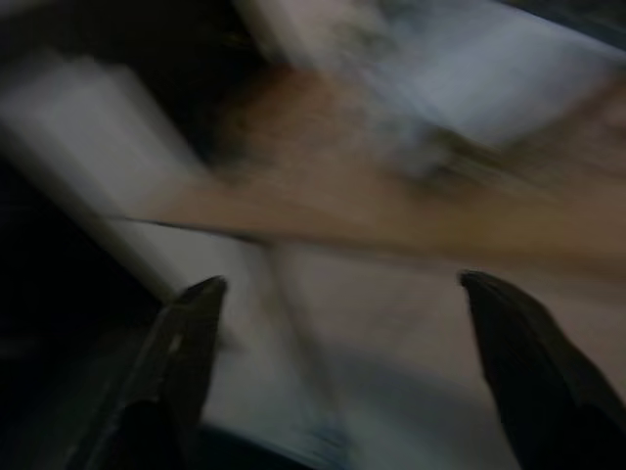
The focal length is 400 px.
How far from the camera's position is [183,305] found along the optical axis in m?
0.086

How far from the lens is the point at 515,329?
8.1 cm

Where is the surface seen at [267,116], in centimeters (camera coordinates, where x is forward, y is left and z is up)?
(78.0, 9.0, 22.5)

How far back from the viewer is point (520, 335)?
0.079 meters

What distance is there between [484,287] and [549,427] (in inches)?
1.32

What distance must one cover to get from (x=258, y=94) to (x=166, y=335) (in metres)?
0.805

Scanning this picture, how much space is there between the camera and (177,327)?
0.257ft

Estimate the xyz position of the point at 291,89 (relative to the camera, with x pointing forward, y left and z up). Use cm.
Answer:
(78.4, 4.2, 27.9)

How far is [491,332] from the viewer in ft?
0.301

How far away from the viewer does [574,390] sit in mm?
66

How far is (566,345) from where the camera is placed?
0.244ft

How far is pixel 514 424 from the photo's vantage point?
0.082m

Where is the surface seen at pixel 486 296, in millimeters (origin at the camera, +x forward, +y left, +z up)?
(96, -42, -16)

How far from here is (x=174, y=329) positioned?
0.255 ft
